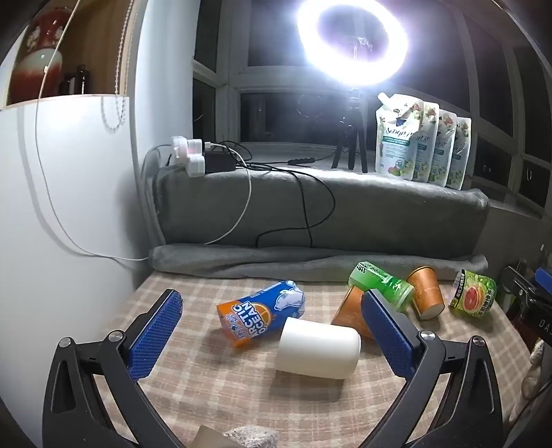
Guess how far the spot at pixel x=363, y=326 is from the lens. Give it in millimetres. 257 millimeters
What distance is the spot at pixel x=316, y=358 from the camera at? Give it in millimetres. 202 millimeters
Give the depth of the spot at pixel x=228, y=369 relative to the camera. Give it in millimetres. 234 millimeters
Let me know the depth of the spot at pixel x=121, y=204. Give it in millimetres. 364 millimeters
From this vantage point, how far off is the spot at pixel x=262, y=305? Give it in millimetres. 274 millimeters
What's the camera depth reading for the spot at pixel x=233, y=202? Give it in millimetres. 399 millimeters
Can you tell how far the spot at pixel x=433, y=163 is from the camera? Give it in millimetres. 429 millimeters
